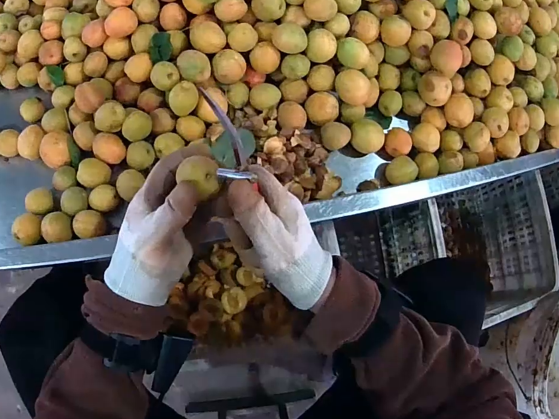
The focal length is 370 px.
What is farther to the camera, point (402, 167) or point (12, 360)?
point (402, 167)

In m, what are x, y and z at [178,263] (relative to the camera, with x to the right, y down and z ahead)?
(-0.093, 0.051, 0.334)

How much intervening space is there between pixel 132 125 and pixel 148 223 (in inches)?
7.55

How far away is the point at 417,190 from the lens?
47.7 cm

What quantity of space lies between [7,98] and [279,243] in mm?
539

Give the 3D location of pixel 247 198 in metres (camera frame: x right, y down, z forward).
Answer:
(-0.024, -0.008, 0.280)

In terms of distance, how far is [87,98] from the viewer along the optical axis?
414 mm

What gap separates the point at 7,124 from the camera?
478 millimetres

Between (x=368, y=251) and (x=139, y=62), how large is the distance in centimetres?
70.8

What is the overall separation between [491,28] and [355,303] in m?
0.466

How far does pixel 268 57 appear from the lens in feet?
1.544

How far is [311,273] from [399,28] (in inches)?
14.80

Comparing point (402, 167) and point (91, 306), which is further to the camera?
point (402, 167)

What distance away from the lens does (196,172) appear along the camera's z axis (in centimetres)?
29.4

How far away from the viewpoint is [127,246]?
294 millimetres

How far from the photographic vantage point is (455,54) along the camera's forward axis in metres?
0.465

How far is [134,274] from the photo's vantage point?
296 mm

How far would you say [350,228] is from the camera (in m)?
0.968

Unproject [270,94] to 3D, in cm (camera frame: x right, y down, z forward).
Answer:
(-1.1, -16.1, 50.1)

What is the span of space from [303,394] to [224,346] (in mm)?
260
